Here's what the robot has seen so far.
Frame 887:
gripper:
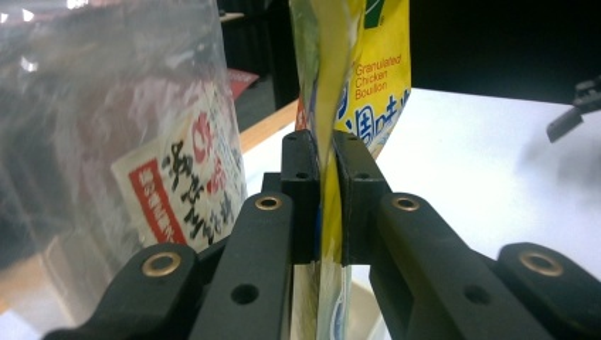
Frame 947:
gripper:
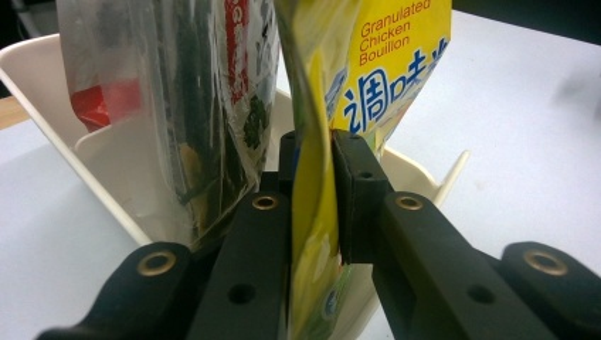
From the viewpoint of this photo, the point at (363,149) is 0.093 m away.
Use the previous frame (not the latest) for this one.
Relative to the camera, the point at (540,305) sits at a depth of 0.053 m.
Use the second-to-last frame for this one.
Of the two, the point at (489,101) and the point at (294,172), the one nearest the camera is the point at (294,172).
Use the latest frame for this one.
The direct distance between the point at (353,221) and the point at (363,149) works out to 0.024 m.
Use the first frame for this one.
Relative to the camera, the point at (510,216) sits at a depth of 0.328 m.
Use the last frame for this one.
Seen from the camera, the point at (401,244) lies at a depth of 0.065 m.
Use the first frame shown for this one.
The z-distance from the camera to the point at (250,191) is 0.414 m.
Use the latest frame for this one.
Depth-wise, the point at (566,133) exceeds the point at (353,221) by 0.223 m.
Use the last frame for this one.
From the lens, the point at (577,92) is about 0.365 m away.
